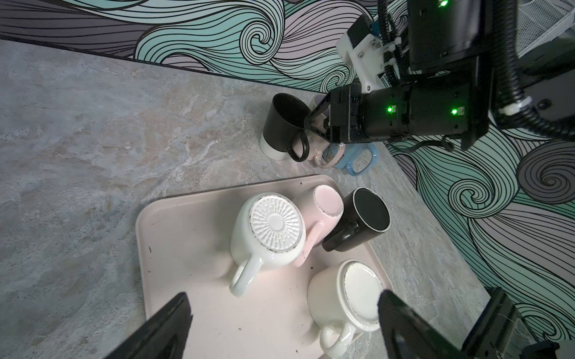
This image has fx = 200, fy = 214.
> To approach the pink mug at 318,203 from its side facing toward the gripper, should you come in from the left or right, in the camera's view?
left
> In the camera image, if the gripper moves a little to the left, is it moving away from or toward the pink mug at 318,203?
away from
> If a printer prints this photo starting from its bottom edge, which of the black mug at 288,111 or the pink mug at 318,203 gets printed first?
the pink mug
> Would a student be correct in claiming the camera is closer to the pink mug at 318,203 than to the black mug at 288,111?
yes
